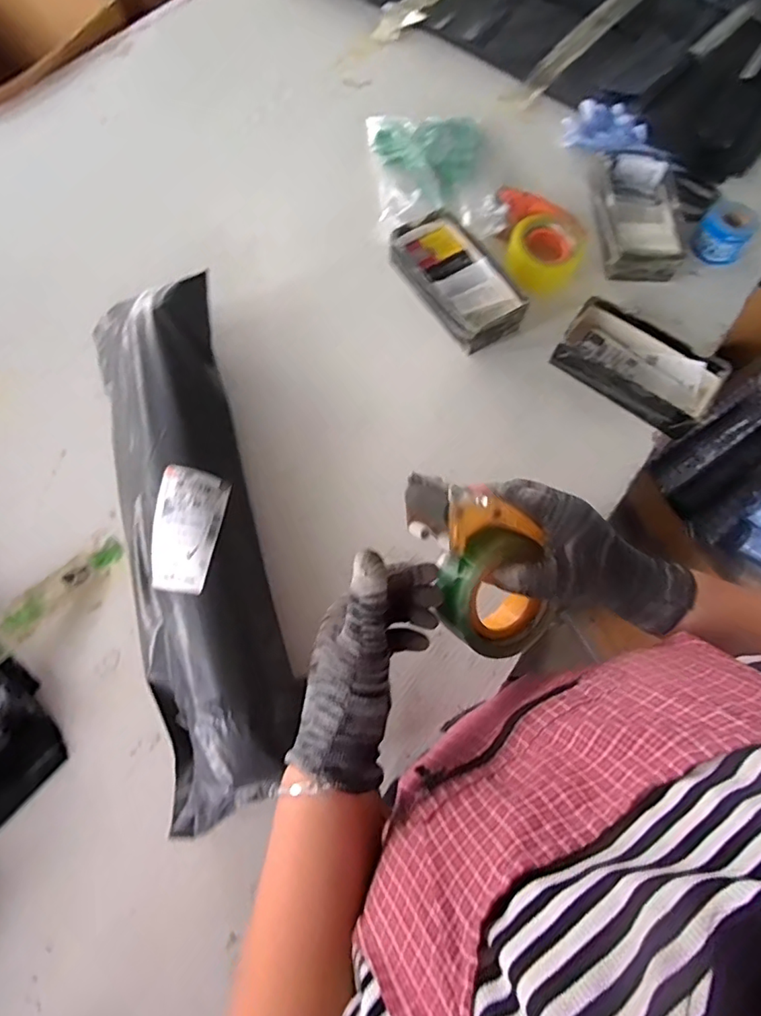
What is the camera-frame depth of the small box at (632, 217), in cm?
86.8
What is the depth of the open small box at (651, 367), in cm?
76.0
